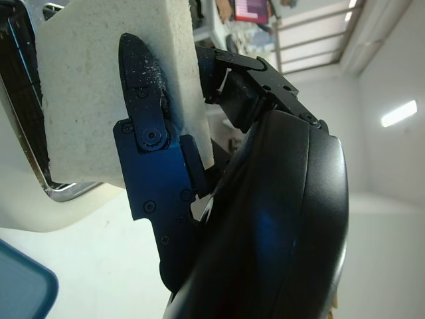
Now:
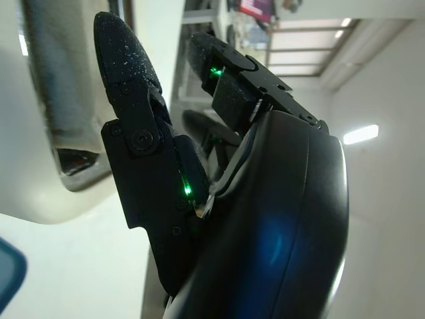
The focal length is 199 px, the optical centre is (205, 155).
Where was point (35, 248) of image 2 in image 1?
[65, 267]
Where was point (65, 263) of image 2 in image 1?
[95, 280]
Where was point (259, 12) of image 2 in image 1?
[256, 16]
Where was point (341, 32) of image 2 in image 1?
[350, 13]
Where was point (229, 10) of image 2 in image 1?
[224, 22]
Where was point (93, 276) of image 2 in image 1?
[125, 292]
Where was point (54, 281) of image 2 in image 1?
[87, 298]
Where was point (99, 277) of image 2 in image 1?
[132, 293]
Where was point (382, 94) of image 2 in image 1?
[411, 66]
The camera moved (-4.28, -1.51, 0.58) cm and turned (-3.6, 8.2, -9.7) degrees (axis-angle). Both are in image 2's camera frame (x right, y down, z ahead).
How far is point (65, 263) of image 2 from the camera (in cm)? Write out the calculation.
Same point in image 1: (95, 280)
Lens distortion: small
Corrected for the turn = (95, 280) rotated by (3.6, -8.2, 9.7) degrees = (39, 251)
Disparity in x = 39 - 65 = -26 px
Pixels from centre = 39 - 205 = -166 px
Depth = (focal length × move right - pixels from centre × move ahead) / disparity = (199 × (-4.28) - (-166) × 0.58) / (-26) = (-851.72 - (-96.28)) / (-26) = -755.44 / (-26) = 29.1 cm
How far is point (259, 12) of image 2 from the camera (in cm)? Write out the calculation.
Same point in image 1: (256, 16)
Lens distortion: small
Corrected for the turn = (256, 16) rotated by (3.6, -8.2, 9.7) degrees = (252, 10)
Disparity in x = 252 - 259 = -7 px, too small to triangulate
Depth ≈ 119.7 cm
